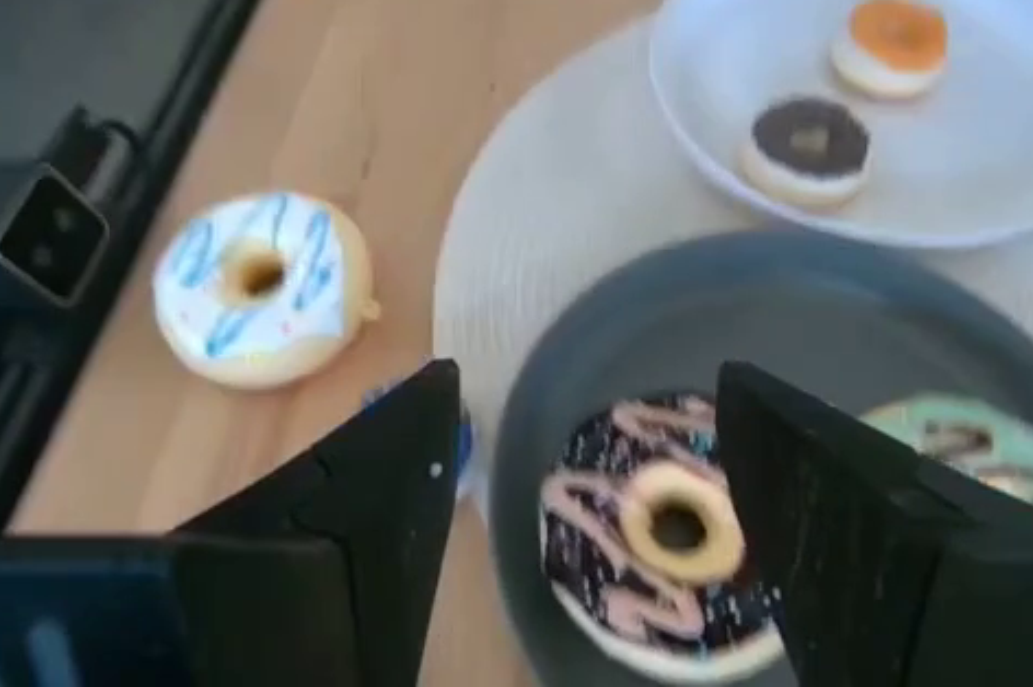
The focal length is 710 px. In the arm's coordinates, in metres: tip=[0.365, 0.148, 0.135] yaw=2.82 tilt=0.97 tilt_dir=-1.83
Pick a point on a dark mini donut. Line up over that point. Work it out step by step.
Dark mini donut: pixel (810, 141)
Where the gripper would land: (591, 575)
Offset right in the image ~ 0.096 m
Offset up in the image ~ 0.166 m
Image right, in the arm's axes = (cos(yaw), sin(yaw)) = (cos(2.82), sin(2.82)) = (-0.949, 0.316)
Image up, in the arm's axes = (-sin(yaw), cos(yaw)) = (-0.316, -0.949)
Move = offset right * image right + offset up * image up = 0.096 * (-0.949, 0.316) + 0.166 * (-0.316, -0.949) = (-0.144, -0.127) m
New position = tip + move = (0.365, 0.148) + (-0.144, -0.127) = (0.221, 0.021) m
Distance to move = sqrt((-0.144)**2 + (-0.127)**2) = 0.192 m
Already lined up (within 0.02 m)? 0.192 >= 0.02, so no
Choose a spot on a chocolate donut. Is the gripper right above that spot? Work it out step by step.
Chocolate donut: pixel (666, 534)
Where the gripper would land: (591, 575)
Offset right in the image ~ 0.023 m
Offset up in the image ~ 0.014 m
Image right, in the arm's axes = (cos(yaw), sin(yaw)) = (cos(2.82), sin(2.82)) = (-0.949, 0.316)
Image up, in the arm's axes = (-sin(yaw), cos(yaw)) = (-0.316, -0.949)
Move = offset right * image right + offset up * image up = 0.023 * (-0.949, 0.316) + 0.014 * (-0.316, -0.949) = (-0.026, -0.006) m
New position = tip + move = (0.365, 0.148) + (-0.026, -0.006) = (0.339, 0.142) m
Distance to move = sqrt((-0.026)**2 + (-0.006)**2) = 0.027 m
Lined up (within 0.02 m)? 0.027 >= 0.02, so no
